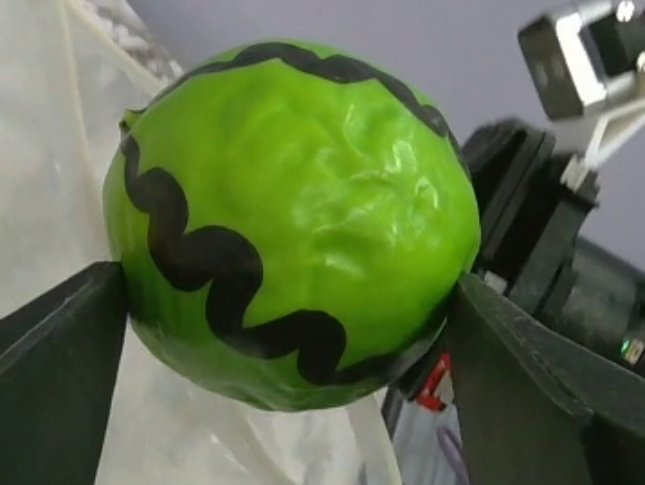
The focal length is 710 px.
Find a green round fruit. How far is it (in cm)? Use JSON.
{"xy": [292, 213], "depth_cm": 11.9}
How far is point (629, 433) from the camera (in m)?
0.066
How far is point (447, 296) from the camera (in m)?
0.138
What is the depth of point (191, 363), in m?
0.134
